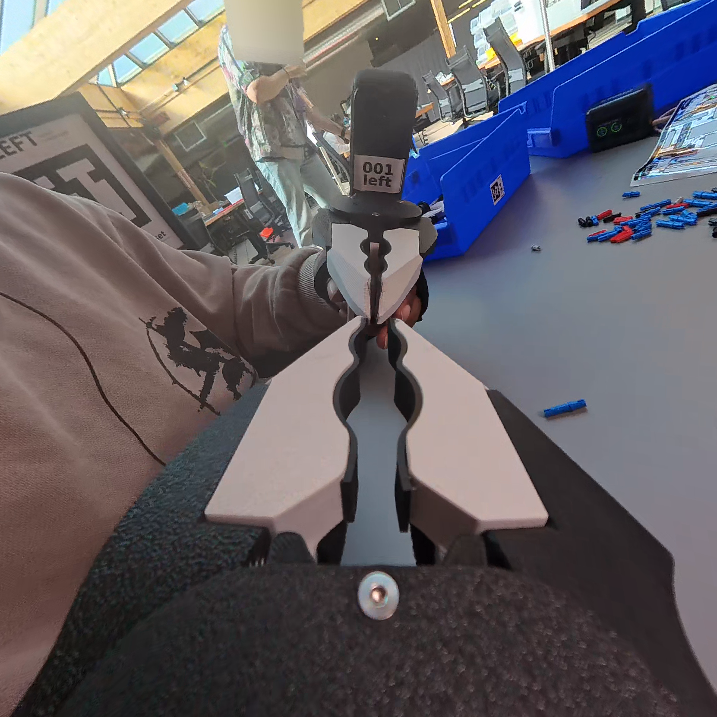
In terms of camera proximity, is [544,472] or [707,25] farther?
[707,25]

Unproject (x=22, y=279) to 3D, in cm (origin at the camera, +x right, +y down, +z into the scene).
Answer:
(-22.9, -5.5, 25.6)

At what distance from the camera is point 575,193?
1.410 ft

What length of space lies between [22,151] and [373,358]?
69.1cm

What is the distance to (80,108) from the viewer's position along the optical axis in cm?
64.5

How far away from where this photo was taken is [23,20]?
14.126 ft

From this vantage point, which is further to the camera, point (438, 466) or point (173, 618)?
point (438, 466)

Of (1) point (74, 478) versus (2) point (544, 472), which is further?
(1) point (74, 478)

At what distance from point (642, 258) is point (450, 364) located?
0.948ft

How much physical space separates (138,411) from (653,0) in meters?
5.08

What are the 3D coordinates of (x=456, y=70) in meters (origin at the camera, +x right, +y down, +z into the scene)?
(1.152, -3.297, 3.844)

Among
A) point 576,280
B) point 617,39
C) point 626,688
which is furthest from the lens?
point 617,39

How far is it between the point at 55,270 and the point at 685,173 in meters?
0.59

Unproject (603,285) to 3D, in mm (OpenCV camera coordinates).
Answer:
(206, -61, 275)

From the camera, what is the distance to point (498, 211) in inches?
19.79

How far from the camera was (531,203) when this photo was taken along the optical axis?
0.47 meters

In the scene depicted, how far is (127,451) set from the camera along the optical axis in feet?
0.78

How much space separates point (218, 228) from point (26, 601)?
5.13 metres

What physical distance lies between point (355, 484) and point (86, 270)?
0.33 metres

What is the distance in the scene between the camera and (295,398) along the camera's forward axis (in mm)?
92

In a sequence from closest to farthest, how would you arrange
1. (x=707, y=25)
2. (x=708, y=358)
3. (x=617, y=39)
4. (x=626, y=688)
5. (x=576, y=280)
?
(x=626, y=688) < (x=708, y=358) < (x=576, y=280) < (x=707, y=25) < (x=617, y=39)

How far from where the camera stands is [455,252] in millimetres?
451

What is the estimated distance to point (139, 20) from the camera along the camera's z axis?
401.0cm
